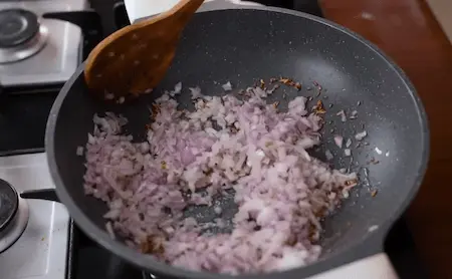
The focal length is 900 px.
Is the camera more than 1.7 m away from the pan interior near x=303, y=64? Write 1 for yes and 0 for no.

0

